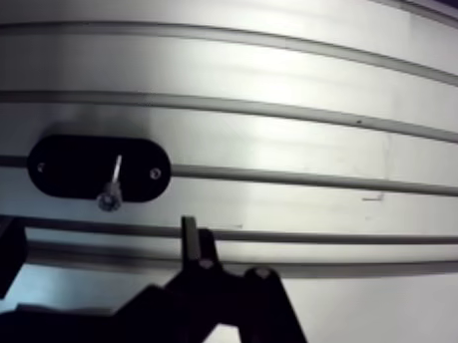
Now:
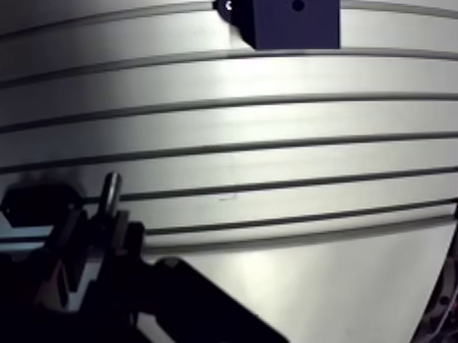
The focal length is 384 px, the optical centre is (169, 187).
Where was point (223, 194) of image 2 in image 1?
[366, 192]
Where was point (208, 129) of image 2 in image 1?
[367, 93]
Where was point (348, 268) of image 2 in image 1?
[456, 309]
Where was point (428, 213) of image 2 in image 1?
out of view
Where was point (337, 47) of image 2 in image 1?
out of view
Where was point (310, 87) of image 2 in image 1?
out of view
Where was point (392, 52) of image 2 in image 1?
out of view
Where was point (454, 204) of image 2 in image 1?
out of view
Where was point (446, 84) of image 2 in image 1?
out of view
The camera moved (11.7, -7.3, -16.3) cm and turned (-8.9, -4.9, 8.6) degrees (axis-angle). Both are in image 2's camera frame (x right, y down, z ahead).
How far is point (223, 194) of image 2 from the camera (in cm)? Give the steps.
Same point in image 1: (366, 192)
Lens distortion: too large to triangulate
Estimated depth ≈ 43.0 cm
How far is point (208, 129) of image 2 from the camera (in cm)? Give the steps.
Same point in image 1: (367, 93)
Lens distortion: too large to triangulate
Estimated depth ≈ 39.3 cm
